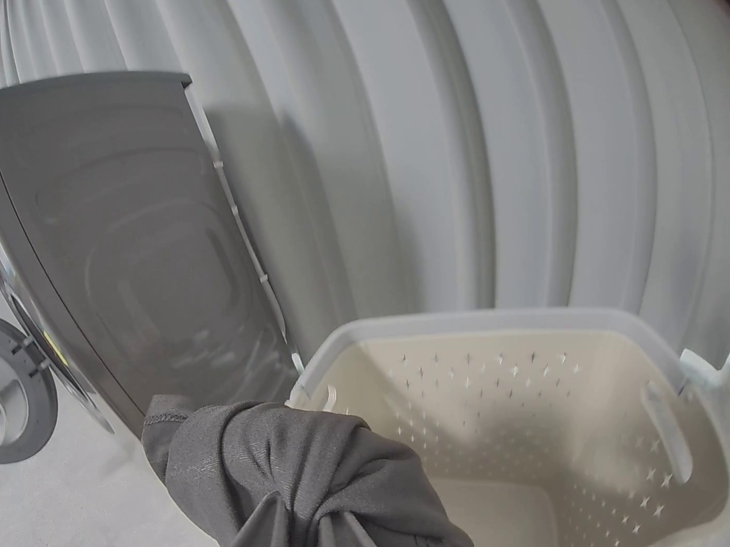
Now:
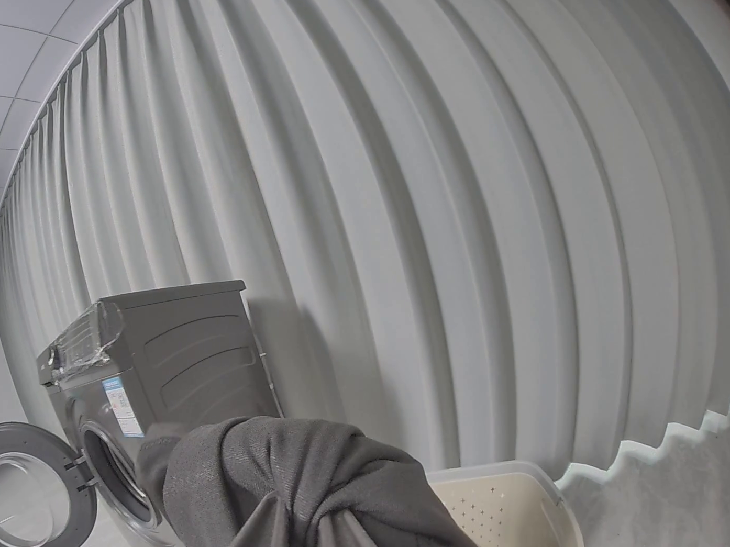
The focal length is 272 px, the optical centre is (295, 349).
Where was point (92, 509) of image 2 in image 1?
[50, 396]
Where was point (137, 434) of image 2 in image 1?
[7, 262]
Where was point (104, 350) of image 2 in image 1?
out of view
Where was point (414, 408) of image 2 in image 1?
[438, 245]
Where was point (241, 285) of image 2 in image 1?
[186, 77]
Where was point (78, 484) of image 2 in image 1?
[29, 369]
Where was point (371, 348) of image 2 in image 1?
[377, 159]
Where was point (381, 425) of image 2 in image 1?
[391, 270]
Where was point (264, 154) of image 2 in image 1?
out of view
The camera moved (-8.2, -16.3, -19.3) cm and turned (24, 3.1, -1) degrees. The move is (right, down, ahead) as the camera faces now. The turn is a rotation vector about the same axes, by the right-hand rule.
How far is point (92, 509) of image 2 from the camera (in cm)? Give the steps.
In image 1: (50, 396)
Lens distortion: too large to triangulate
Estimated depth ≈ 64.0 cm
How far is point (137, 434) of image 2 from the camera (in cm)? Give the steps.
In image 1: (7, 262)
Lens distortion: too large to triangulate
Estimated depth ≈ 41.5 cm
